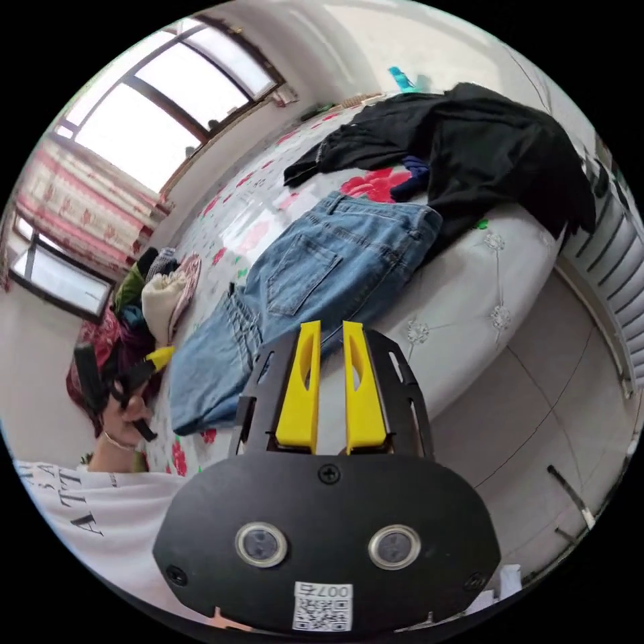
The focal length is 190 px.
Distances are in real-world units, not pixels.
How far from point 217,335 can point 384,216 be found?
1.666 feet

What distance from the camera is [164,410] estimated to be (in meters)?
0.63

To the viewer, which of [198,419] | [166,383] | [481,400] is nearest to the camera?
[481,400]

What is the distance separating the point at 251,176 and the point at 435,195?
1394 mm

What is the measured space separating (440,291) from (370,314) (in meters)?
0.12

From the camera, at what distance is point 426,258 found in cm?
29.1

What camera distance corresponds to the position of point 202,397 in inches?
16.86

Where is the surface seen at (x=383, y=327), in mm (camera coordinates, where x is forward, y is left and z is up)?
(291, -96, 4)

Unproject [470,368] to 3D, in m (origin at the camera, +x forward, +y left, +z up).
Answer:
(0.214, -0.207, -0.055)

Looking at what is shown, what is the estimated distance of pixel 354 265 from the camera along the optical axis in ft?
0.98

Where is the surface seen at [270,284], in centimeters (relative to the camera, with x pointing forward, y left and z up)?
(44.8, 13.1, 11.0)

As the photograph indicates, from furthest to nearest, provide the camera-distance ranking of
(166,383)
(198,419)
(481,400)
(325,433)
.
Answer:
(166,383), (198,419), (325,433), (481,400)

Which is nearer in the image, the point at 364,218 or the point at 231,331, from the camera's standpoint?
the point at 364,218

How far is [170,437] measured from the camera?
550 mm

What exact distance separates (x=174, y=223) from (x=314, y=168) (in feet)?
6.39

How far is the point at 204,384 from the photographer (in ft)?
1.44

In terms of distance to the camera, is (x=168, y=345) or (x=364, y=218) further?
(x=168, y=345)

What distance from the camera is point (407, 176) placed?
37.9 centimetres

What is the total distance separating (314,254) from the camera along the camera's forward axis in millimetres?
375

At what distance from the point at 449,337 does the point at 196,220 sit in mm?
2173

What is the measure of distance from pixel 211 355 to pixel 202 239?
1008 mm

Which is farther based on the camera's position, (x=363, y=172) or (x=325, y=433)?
(x=363, y=172)

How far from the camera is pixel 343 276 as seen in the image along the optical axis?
0.31m
